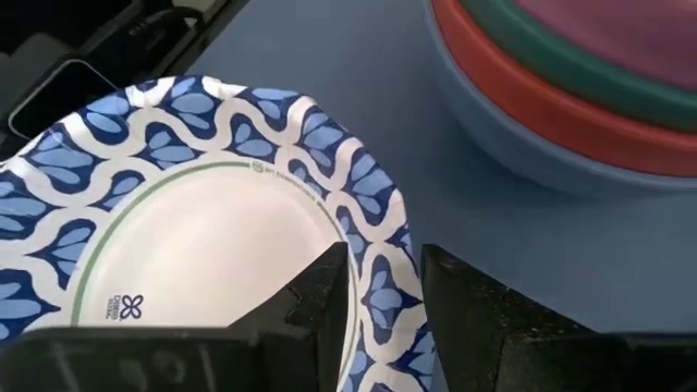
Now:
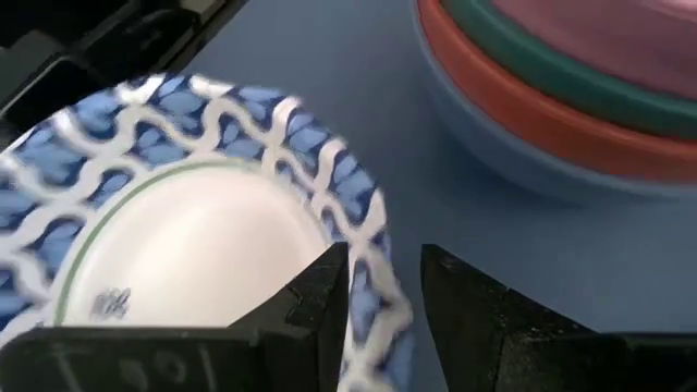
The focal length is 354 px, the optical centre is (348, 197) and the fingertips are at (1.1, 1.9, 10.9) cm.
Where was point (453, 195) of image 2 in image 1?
[463, 193]
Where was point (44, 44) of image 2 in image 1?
[52, 47]
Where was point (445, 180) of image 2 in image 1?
[456, 178]
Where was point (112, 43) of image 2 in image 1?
[112, 46]
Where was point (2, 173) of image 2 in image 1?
[14, 178]
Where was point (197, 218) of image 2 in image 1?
[214, 218]
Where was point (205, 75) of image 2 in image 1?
[213, 76]
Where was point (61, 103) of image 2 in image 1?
[66, 108]
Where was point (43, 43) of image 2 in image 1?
[50, 46]
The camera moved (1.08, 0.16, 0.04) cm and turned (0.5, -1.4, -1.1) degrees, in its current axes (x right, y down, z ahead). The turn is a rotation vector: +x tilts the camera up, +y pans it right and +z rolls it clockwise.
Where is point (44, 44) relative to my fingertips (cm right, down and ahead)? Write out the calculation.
Same point in image 1: (52, 47)
Lens distortion: small
Without the rotation = (52, 47) rotated by (-0.5, 1.4, 1.1) degrees = (70, 48)
Shift in x = 70 - 44 = 26 px
Pixels from centre = 70 - 348 = -278 px
Depth = (focal length * move right - pixels from centre * move ahead) / shift = (354 * 1.08 - (-278) * 0.04) / 26 = (382.32 - (-11.12)) / 26 = 393.44 / 26 = 15.1 cm
Right of the camera ≈ -13.2 cm
Down from the camera ≈ -6.6 cm
From the fingertips = (right, down, depth) - fingertips = (-13.2, -6.6, 15.1) - (1.1, 1.9, 10.9) = (-14.3, -8.5, 4.2) cm
Between the fingers? no
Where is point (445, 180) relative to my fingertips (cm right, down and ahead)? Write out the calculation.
Same point in image 1: (456, 178)
Lens distortion: small
Without the rotation = (456, 178) rotated by (-0.5, 1.4, 1.1) degrees = (466, 183)
Shift in x = 466 - 445 = 21 px
Pixels from centre = 466 - 348 = 118 px
Depth = (focal length * move right - pixels from centre * move ahead) / shift = (354 * 1.08 - 118 * 0.04) / 21 = (382.32 - 4.72) / 21 = 377.6 / 21 = 18.0 cm
Right of the camera = (x - centre x) * depth / focal length = (445 - 348) * 18.0 / 354 = 4.9 cm
Down from the camera = (y - centre y) * depth / focal length = (180 - 197) * 18.0 / 354 = -0.9 cm
From the fingertips = (right, down, depth) - fingertips = (4.9, -0.9, 18.0) - (1.1, 1.9, 10.9) = (3.8, -2.8, 7.1) cm
Between the fingers? no
